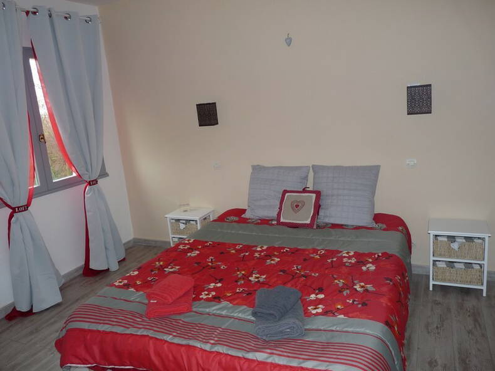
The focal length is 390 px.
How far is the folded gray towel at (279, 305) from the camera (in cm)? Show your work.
Opposite edges: (254, 302), (300, 302)
True span: about 20.5 cm
Span in pixels = 300 - 254 = 46 px
Distance = focal length * true span / span in pixels = 390 * 20.5 / 46 = 173.8 cm
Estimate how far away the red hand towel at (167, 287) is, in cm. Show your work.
Opposite edges: (148, 300), (191, 277)
True span: about 25.6 cm
Span in pixels = sqrt((191 - 148)^2 + (300 - 277)^2) = 49 px
Distance = focal length * true span / span in pixels = 390 * 25.6 / 49 = 203.8 cm
